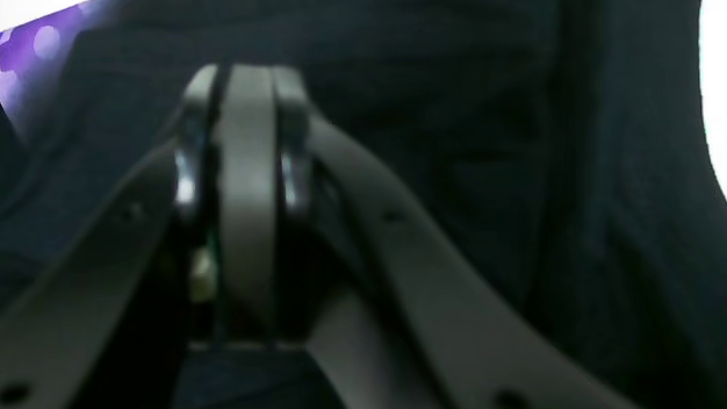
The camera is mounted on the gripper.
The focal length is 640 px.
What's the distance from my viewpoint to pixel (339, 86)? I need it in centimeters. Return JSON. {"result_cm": 18.2}
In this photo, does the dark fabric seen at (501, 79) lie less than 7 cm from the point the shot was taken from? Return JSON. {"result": false}
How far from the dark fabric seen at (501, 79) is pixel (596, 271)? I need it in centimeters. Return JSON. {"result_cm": 5.2}
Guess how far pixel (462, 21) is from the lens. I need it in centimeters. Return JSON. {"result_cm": 17.2}
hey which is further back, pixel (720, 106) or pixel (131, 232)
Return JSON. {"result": "pixel (720, 106)"}
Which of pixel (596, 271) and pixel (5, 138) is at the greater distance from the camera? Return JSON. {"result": "pixel (5, 138)"}
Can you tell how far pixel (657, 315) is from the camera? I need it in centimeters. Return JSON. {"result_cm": 16.0}
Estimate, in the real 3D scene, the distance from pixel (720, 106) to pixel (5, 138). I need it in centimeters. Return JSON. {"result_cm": 23.4}
